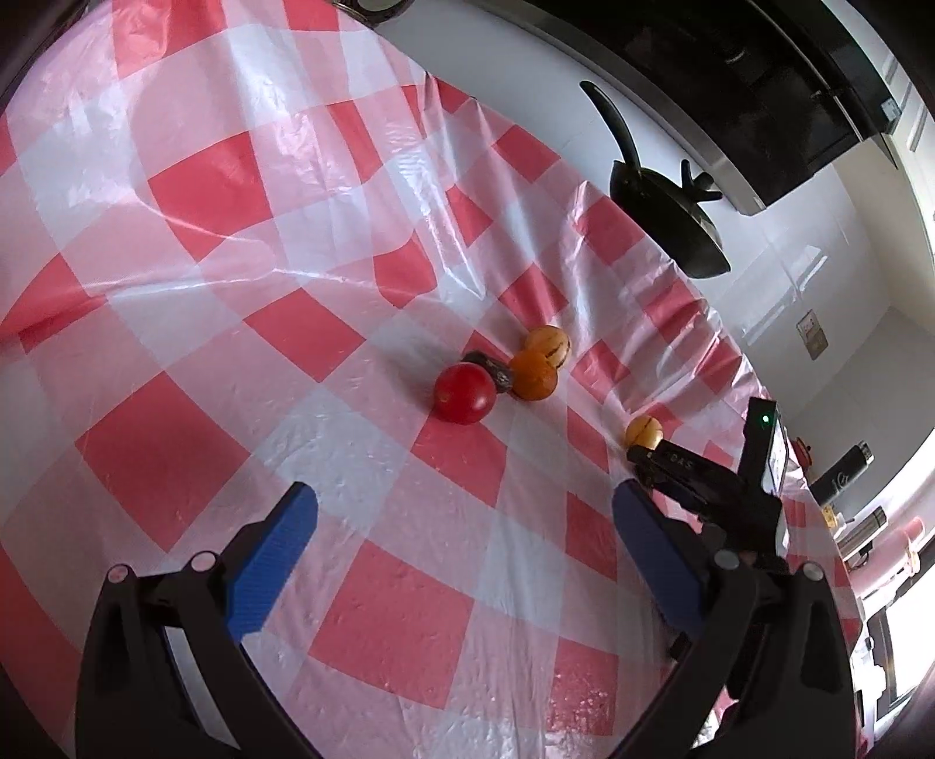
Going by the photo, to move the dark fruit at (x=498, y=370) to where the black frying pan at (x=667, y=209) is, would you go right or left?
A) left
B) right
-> B) right
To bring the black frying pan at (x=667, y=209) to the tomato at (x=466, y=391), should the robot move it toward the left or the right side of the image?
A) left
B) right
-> A) left
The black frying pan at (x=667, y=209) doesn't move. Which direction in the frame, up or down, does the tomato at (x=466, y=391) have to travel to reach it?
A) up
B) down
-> A) up
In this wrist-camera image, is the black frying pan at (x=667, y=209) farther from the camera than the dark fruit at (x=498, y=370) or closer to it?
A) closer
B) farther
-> B) farther
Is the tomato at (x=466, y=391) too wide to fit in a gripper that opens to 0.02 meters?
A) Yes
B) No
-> A) Yes
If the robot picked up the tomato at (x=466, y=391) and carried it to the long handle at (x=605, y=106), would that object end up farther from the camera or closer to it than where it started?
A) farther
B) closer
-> A) farther
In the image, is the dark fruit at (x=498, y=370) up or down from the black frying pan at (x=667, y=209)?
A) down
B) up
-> A) down
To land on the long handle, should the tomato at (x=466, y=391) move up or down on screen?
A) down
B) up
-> B) up
